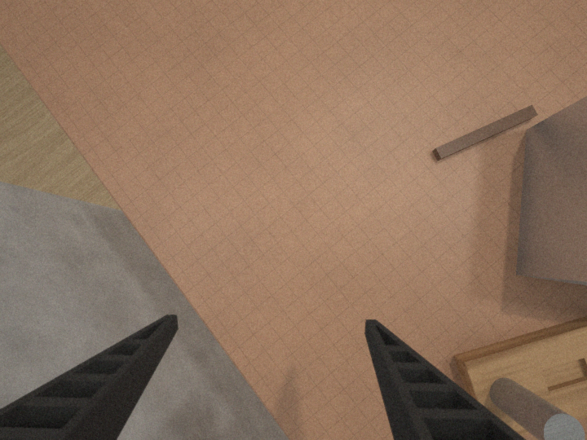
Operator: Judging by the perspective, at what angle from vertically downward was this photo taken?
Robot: 7 deg
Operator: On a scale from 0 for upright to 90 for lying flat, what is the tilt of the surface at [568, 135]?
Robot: 0 deg
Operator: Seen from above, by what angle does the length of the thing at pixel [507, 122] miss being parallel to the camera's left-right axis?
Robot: 24 deg
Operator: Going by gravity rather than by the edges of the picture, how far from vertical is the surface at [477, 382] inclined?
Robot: 89 deg
